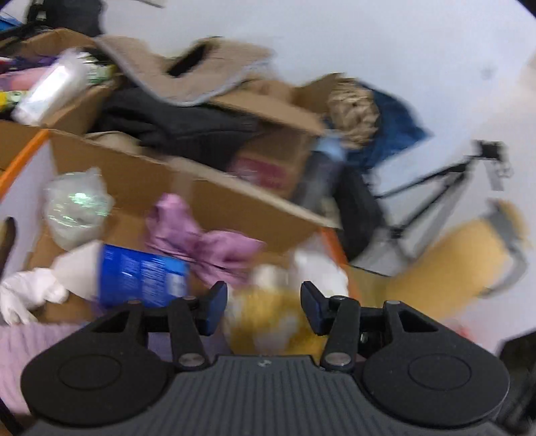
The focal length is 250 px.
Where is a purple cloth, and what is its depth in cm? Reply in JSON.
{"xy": [218, 255], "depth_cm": 20.9}
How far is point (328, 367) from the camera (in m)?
0.056
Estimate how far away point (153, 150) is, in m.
0.256
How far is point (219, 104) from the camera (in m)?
0.309
